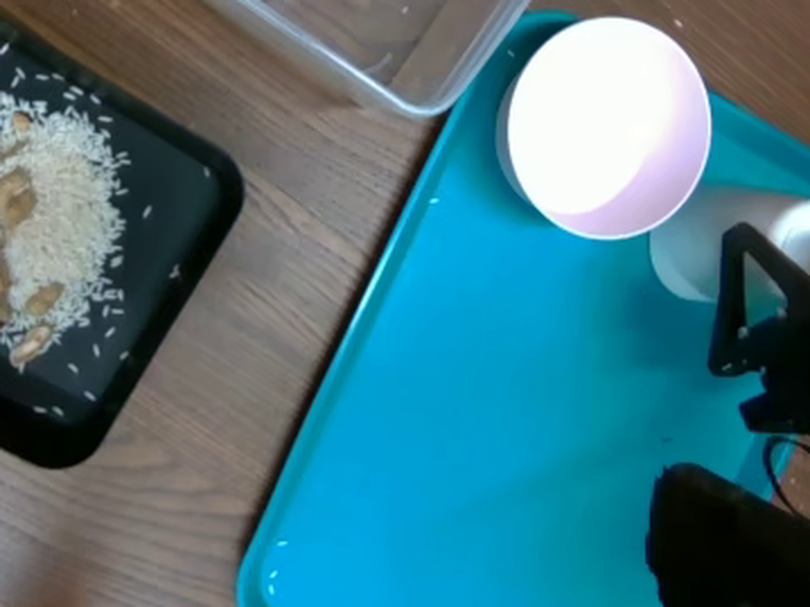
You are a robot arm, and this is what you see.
how much left or right till im lined up with the teal tray located at 520,389
=> right: 13.1 cm
What's the approach-axis offset to the teal tray located at 520,389 from the fingertips?
=> 29.3 cm
